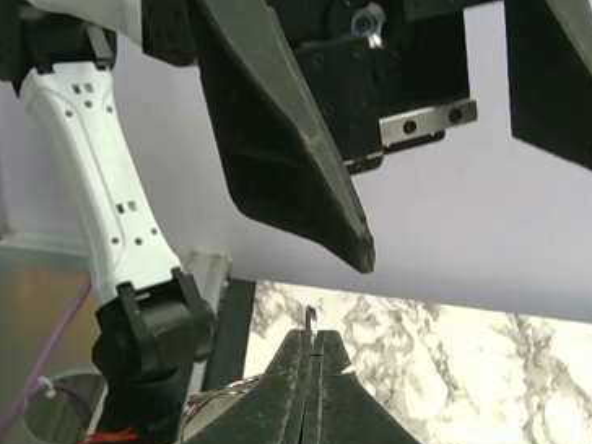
- Of the two, the surface at (352, 121) and the surface at (491, 396), which one is farther back? Use a full sentence.
- Seen from the camera, of the surface at (352, 121) and the surface at (491, 396) the further one is the surface at (491, 396).
- Of the two, the surface at (5, 34) and the surface at (446, 431), which one is farther back? Use a full sentence.
- Seen from the camera, of the surface at (5, 34) and the surface at (446, 431) the further one is the surface at (446, 431).
- Of the two, the surface at (222, 402) and the surface at (124, 313), which one is farther back? Use a full sentence.
- Seen from the camera, of the surface at (222, 402) and the surface at (124, 313) the further one is the surface at (222, 402).
